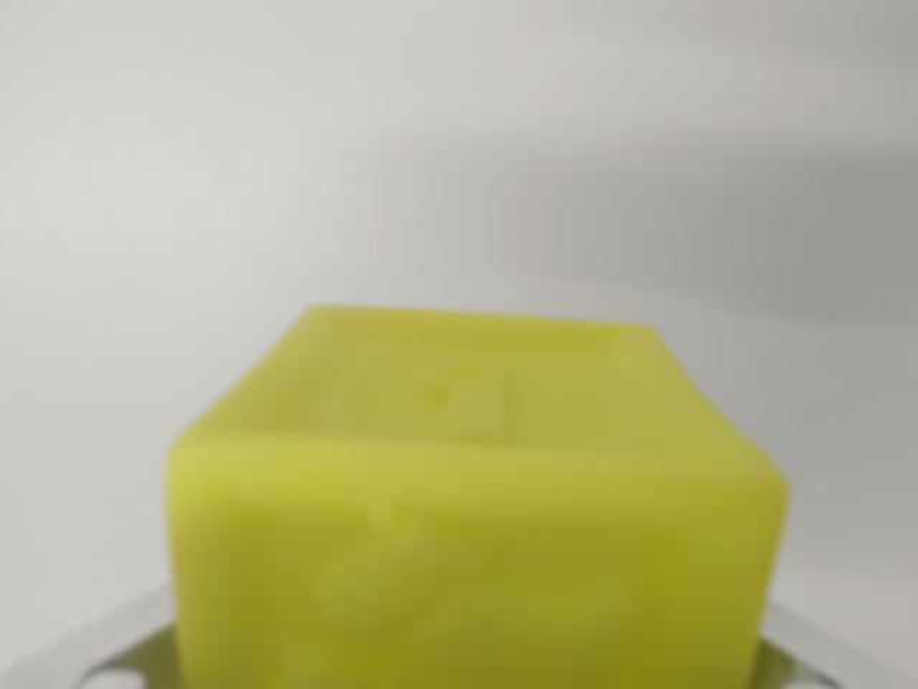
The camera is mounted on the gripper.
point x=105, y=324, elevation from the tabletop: 0.0 inches.
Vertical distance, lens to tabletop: 11.1 inches.
